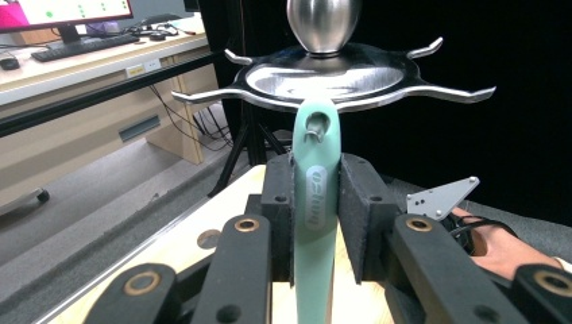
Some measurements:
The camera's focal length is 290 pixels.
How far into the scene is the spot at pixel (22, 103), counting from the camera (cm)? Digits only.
105.2

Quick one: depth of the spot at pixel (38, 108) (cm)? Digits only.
86.2

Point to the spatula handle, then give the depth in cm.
(315, 203), 11.7 cm

